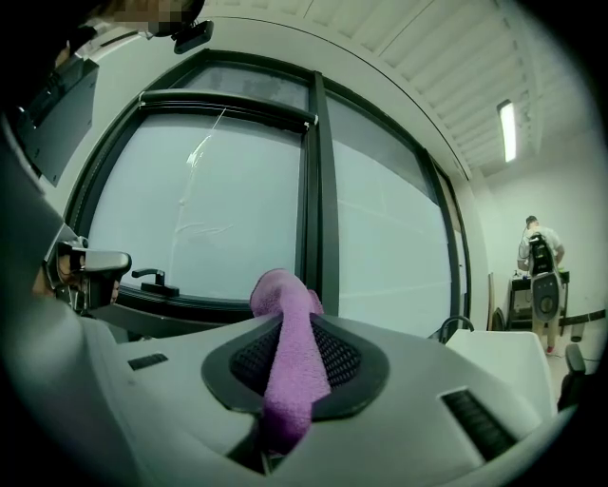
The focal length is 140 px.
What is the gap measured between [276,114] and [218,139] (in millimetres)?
274

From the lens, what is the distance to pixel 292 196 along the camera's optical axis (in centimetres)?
52.7

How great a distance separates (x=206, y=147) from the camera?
435 mm

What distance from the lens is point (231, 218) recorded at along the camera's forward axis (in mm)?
432

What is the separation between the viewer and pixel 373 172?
29.08 inches

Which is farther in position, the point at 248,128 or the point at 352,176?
the point at 352,176

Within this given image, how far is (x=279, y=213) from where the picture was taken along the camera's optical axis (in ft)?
1.629

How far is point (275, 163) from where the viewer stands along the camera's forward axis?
531mm

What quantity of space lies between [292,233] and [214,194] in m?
0.300

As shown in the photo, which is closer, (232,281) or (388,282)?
(232,281)

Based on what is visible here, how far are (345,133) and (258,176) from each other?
2.163 ft

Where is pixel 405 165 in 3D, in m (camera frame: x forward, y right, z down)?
(1.011, 0.873, -0.670)

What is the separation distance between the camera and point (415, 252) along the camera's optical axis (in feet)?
2.440

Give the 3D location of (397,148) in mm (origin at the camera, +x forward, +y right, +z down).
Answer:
(1047, 852, -857)

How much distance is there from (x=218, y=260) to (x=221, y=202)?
19.1 cm

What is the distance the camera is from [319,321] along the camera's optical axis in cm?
9.0

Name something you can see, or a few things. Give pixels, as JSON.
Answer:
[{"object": "purple cloth", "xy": [290, 353]}]

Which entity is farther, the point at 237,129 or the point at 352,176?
the point at 352,176
